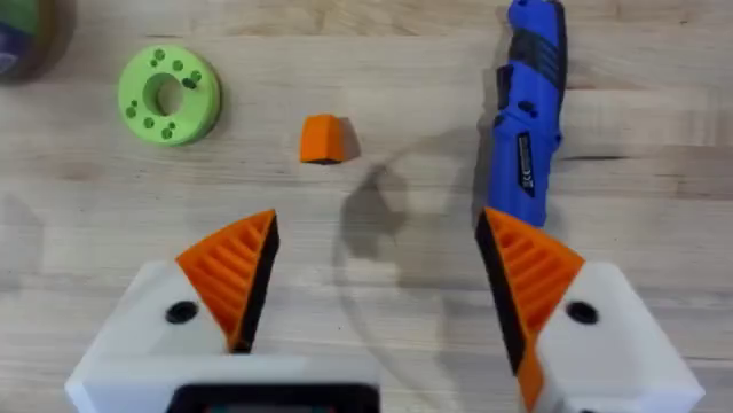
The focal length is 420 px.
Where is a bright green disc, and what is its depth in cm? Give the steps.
Pixel: (168, 94)
Edges: (118, 94), (222, 94)
Apparent span = 222 - 118 = 104 px
Real span ~ 9.1 cm
Depth = focal length * real span / apparent span = 420 * 9.1 / 104 = 36.8 cm
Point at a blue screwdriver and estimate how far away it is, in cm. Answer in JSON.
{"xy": [533, 103], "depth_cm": 32.6}
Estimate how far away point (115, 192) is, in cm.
40.0
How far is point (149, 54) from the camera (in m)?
0.37
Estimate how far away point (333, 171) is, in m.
0.38
